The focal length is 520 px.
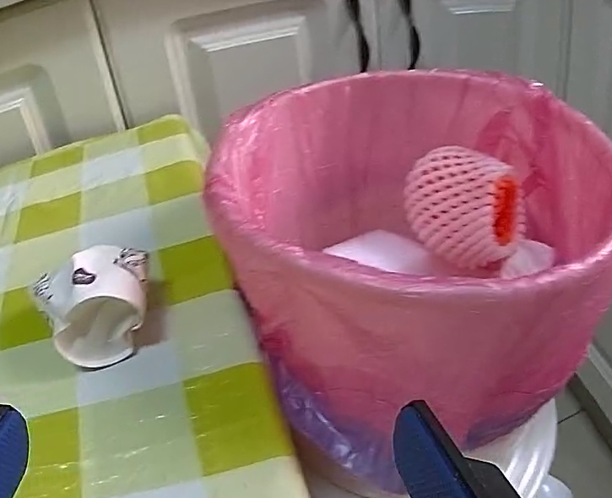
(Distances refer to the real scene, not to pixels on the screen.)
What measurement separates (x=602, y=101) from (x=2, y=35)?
72.2 cm

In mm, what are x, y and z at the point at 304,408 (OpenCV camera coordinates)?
(1, 80, 253)

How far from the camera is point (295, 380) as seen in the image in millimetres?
256

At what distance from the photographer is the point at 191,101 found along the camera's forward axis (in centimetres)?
53.1

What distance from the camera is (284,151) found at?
1.157ft

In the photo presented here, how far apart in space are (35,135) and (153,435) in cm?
39.8

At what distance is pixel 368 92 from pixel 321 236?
116mm

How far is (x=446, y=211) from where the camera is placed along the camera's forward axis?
334 mm

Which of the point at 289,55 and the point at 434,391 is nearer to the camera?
the point at 434,391

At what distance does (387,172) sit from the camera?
1.330 ft

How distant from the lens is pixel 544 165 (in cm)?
32.8

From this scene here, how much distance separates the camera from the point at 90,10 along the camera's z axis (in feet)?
1.434

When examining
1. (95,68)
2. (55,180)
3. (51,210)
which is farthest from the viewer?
(95,68)

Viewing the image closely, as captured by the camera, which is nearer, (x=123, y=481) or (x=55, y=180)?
(x=123, y=481)

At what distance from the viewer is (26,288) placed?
316 millimetres

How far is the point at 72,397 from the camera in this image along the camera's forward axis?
9.56 inches

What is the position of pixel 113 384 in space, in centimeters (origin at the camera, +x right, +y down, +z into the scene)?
(-9.9, 7.0, 25.0)

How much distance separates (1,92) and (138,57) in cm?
14.8

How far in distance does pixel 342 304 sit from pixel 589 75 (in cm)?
62.1

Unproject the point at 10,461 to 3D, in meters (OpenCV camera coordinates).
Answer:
(-0.061, 0.045, 0.091)

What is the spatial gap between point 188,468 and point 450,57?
56.0 centimetres

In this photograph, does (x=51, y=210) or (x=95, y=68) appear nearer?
(x=51, y=210)

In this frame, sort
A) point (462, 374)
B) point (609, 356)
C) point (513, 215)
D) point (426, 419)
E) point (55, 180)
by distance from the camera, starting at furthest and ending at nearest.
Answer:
point (609, 356) > point (55, 180) > point (513, 215) > point (462, 374) > point (426, 419)
